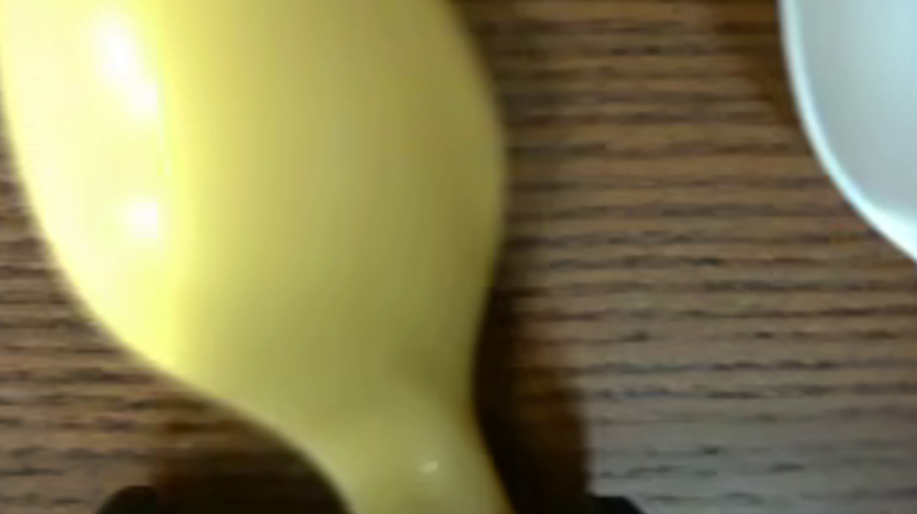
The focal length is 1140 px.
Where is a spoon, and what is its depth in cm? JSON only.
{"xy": [246, 92], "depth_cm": 7.6}
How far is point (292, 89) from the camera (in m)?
0.077
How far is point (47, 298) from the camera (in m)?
0.093
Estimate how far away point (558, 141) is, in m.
0.094
